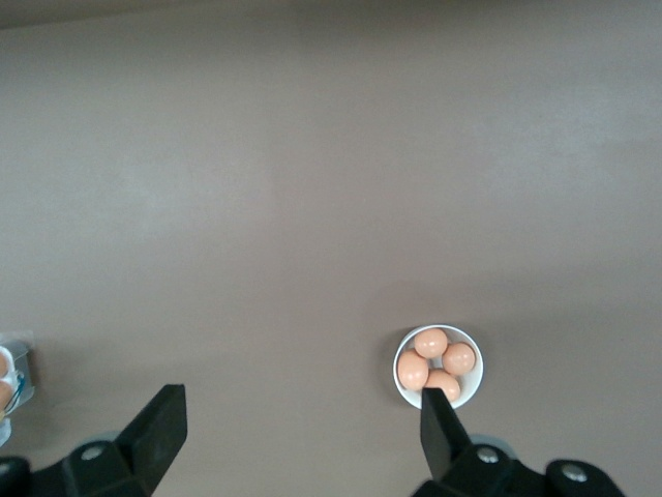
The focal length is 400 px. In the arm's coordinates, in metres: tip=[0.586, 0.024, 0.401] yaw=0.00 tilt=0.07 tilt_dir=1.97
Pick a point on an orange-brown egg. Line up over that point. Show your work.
Orange-brown egg: at (412, 367)
Where the gripper would land: (330, 276)
Offset right in the picture ≈ 0.106 m
Offset up in the picture ≈ -0.115 m
Picture right, in the arm's axes = (cos(yaw), sin(yaw)) = (cos(0.00), sin(0.00)) = (1.000, 0.000)
Picture up, in the arm's axes = (-sin(yaw), cos(yaw)) = (0.000, 1.000)
Move = offset right × picture right + offset up × picture up = 0.106 × (1.000, 0.000) + (-0.115) × (0.000, 1.000) = (0.106, -0.115) m
Goal = tip + move = (0.586, 0.024) + (0.106, -0.115) = (0.692, -0.091) m
Distance to move = √(0.106² + (-0.115)²) = 0.156 m
Already lined up (within 0.02 m)? 0.156 ≥ 0.02, so no
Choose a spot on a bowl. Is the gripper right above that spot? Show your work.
Bowl: at (470, 380)
Where the gripper would land: (330, 276)
Offset right in the picture ≈ 0.186 m
Offset up in the picture ≈ -0.139 m
Picture right, in the arm's axes = (cos(yaw), sin(yaw)) = (cos(0.00), sin(0.00)) = (1.000, 0.000)
Picture up, in the arm's axes = (-sin(yaw), cos(yaw)) = (0.000, 1.000)
Move = offset right × picture right + offset up × picture up = 0.186 × (1.000, 0.000) + (-0.139) × (0.000, 1.000) = (0.186, -0.139) m
Goal = tip + move = (0.586, 0.024) + (0.186, -0.139) = (0.772, -0.115) m
Distance to move = √(0.186² + (-0.139)²) = 0.232 m
Lined up (within 0.02 m)? 0.232 ≥ 0.02, so no
